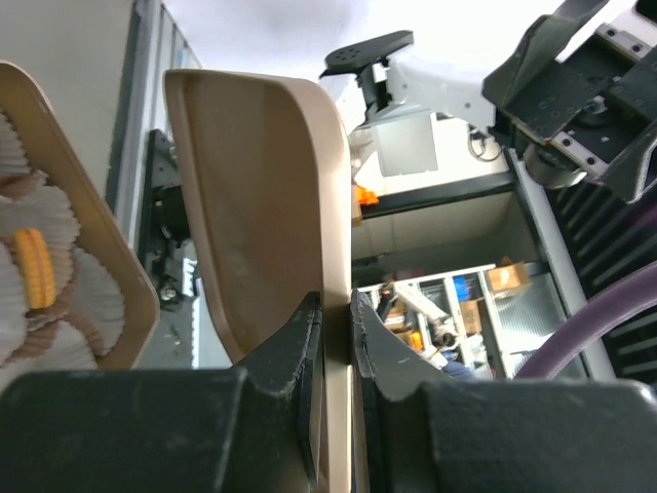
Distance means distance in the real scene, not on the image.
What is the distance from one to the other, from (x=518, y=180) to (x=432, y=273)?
1.222m

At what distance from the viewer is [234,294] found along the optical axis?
0.260 metres

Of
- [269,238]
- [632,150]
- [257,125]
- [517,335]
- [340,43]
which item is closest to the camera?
[257,125]

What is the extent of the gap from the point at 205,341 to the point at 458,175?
150.64 inches

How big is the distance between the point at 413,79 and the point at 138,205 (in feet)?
1.179

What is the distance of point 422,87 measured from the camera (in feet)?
1.652

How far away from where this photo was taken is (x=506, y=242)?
152.51 inches

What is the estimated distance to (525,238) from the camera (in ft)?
12.571

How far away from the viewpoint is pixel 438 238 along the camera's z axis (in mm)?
4146

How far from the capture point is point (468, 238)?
13.467 feet

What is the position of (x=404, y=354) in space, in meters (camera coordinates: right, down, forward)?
(0.016, 0.024, 0.090)

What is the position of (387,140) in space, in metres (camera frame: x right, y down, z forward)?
(0.142, -0.281, 1.055)

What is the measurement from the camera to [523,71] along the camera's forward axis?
245 millimetres

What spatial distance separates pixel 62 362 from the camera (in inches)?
9.59

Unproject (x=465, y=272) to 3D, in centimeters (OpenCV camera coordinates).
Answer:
(116.4, 22.4, 353.9)

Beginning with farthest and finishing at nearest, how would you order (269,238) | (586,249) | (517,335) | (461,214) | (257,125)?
1. (461,214)
2. (517,335)
3. (586,249)
4. (269,238)
5. (257,125)

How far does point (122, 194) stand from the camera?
0.379 meters

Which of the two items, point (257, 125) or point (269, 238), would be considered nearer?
point (257, 125)

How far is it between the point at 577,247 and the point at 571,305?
1.573 ft

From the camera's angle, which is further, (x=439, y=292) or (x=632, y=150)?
(x=439, y=292)

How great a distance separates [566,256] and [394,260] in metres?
1.539

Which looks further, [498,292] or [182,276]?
[498,292]

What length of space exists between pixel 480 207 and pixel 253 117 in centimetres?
401.2
